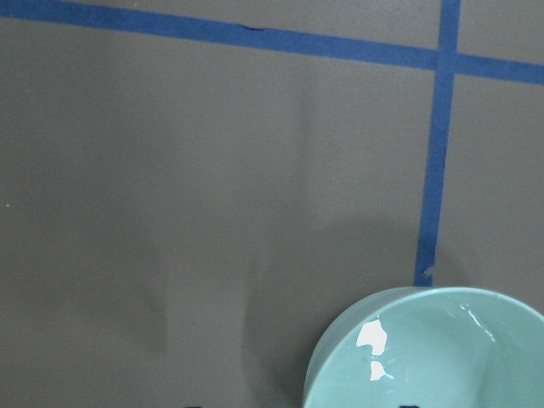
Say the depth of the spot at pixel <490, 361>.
19 cm
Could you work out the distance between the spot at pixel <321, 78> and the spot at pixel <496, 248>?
12 cm
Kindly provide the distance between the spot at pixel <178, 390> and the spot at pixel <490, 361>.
15 cm
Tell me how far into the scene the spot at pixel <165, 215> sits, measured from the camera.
18 cm
